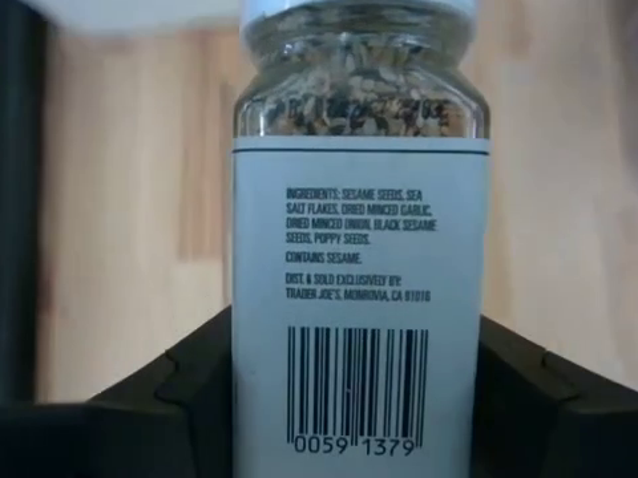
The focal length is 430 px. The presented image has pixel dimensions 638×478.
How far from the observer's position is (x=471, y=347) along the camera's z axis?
0.069 meters

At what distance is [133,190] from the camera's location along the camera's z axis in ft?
0.687

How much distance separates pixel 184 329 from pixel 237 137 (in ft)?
0.494

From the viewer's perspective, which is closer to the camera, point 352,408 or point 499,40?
point 352,408

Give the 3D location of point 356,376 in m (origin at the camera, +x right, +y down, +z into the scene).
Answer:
(0.006, 0.022, 0.068)

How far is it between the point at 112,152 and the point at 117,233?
4.1 centimetres

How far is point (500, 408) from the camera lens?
0.057 m

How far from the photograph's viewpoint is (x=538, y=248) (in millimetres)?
194

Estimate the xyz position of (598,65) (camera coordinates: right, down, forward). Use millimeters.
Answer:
(129, -80, 202)

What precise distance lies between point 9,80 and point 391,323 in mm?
238

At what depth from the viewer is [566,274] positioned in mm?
192

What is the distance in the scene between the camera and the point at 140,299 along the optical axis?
7.98 inches

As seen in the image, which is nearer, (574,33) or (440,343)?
(440,343)

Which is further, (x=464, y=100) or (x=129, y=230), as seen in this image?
(x=129, y=230)

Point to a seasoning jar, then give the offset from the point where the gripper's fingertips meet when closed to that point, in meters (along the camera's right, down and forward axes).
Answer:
(356, 199), offset (-0.001, -0.026, -0.043)

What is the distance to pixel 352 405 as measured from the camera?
69mm

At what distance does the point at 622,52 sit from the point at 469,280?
0.200 meters

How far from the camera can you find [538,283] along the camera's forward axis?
192 millimetres
